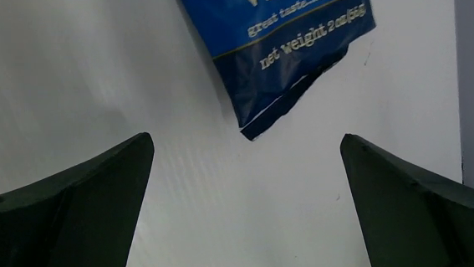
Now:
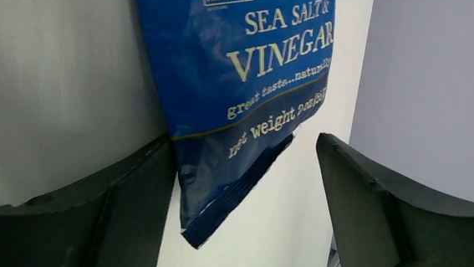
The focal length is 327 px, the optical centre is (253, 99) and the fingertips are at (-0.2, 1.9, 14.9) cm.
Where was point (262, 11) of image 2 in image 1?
out of view
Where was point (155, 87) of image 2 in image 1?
[194, 24]
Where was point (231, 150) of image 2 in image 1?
[262, 62]
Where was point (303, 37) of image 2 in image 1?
out of view
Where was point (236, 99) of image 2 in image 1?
[252, 20]
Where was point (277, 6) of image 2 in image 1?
out of view
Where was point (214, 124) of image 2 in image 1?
[239, 42]
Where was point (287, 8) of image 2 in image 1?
out of view
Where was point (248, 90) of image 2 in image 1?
[262, 12]
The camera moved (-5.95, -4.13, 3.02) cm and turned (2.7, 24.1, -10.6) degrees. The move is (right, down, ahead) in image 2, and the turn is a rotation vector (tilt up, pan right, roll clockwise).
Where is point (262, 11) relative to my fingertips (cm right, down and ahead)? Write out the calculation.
In image 1: out of view, so can't triangulate
Depth ~ 13.7 cm
Right of the camera = (x - centre x) * depth / focal length = (262 - 253) * 13.7 / 327 = 0.4 cm
Down from the camera = (y - centre y) * depth / focal length = (11 - 99) * 13.7 / 327 = -3.7 cm
From the fingertips = (right, down, depth) - fingertips = (0.4, -3.7, 13.7) - (-0.2, 1.9, 14.9) = (0.6, -5.6, -1.2) cm
If I closed now, would that point be between the fingertips? no
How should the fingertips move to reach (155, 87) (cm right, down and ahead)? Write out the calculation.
In image 1: (194, 24)
Lens distortion: small
Corrected for the turn = (194, 24) rotated by (-2.7, -24.1, 10.6) degrees = (50, 3)
Parallax in x = 50 - 155 = -105 px
Pixels from centre = 50 - 253 = -203 px
Depth = (focal length * move right - pixels from centre * move ahead) / parallax = (327 * (-5.95) - (-203) * 3.02) / (-105) = (-1945.65 - (-613.06)) / (-105) = -1332.59 / (-105) = 12.7 cm
Right of the camera = (x - centre x) * depth / focal length = (155 - 253) * 12.7 / 327 = -3.8 cm
Down from the camera = (y - centre y) * depth / focal length = (87 - 99) * 12.7 / 327 = -0.5 cm
From the fingertips = (right, down, depth) - fingertips = (-3.8, -0.5, 12.7) - (-0.2, 1.9, 14.9) = (-3.6, -2.4, -2.2) cm
If I closed now, would that point be between the fingertips? no
